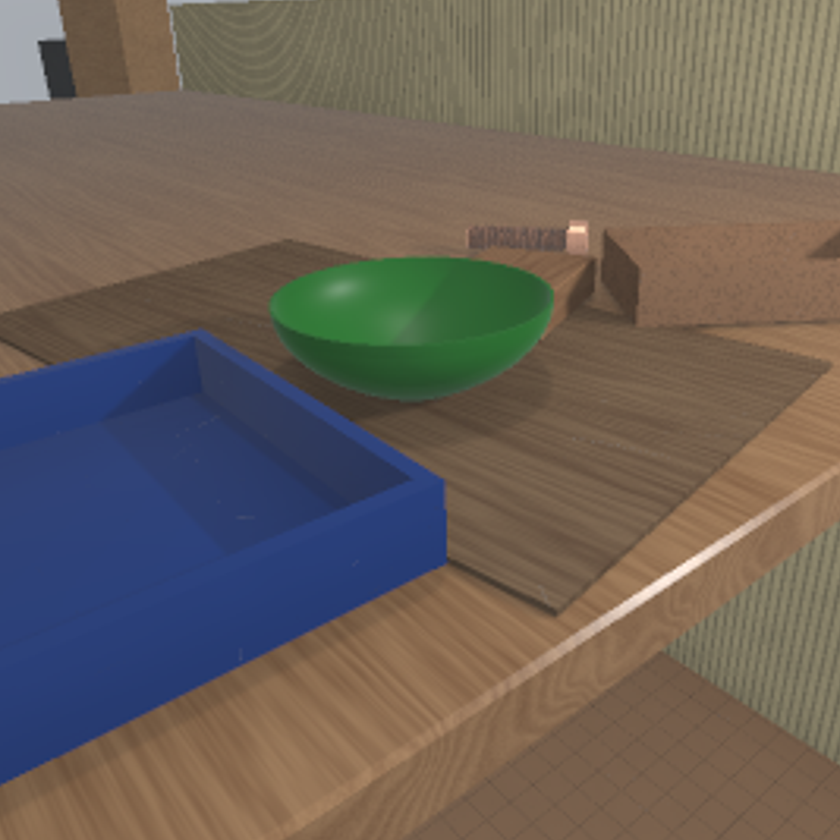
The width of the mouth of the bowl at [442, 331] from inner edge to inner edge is 11.4 cm.
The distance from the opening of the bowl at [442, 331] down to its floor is 3.4 cm.
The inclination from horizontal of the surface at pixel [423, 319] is 38 deg.
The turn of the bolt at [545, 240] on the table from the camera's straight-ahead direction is 76 deg.
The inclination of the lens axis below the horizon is 26 deg.
